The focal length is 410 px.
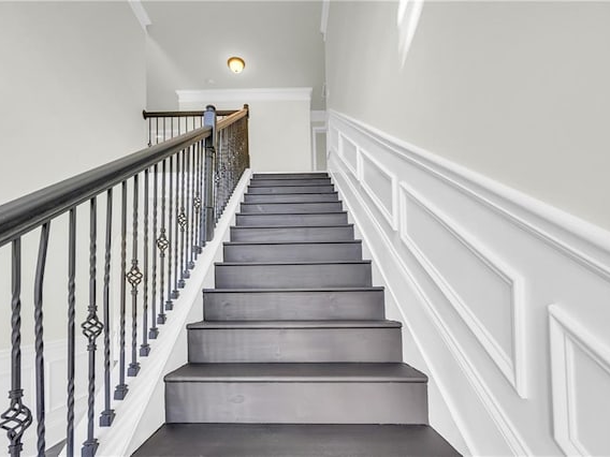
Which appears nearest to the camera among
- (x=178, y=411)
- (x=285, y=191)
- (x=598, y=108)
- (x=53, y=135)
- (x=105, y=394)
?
(x=598, y=108)

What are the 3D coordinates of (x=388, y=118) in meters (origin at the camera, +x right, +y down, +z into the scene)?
(0.38, -0.51, 1.91)

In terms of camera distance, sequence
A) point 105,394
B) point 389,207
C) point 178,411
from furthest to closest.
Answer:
point 389,207 → point 178,411 → point 105,394

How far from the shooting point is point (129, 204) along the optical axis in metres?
4.33

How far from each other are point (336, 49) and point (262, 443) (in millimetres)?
3723

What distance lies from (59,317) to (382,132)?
288 cm

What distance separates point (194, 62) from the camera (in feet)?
19.9

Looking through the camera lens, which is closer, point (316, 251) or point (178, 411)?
point (178, 411)

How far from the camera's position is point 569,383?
742 mm

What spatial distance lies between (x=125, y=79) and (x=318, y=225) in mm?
3079

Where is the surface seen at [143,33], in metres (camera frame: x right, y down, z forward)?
(-2.06, -2.48, 5.22)

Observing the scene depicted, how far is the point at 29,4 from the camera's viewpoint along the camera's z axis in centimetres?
299

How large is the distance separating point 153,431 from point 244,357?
438 mm

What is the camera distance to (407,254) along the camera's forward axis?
1616mm

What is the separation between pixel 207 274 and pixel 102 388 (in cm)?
83

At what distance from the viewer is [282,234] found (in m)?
2.77

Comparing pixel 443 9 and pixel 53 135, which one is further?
pixel 53 135

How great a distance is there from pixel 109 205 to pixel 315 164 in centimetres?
716

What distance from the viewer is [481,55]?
1.03m

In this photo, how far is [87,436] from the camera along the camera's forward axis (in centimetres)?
115

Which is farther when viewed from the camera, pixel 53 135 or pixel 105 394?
pixel 53 135

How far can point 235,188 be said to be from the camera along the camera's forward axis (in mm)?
3627

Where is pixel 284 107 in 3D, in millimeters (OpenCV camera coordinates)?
(-358, -2048, 7001)
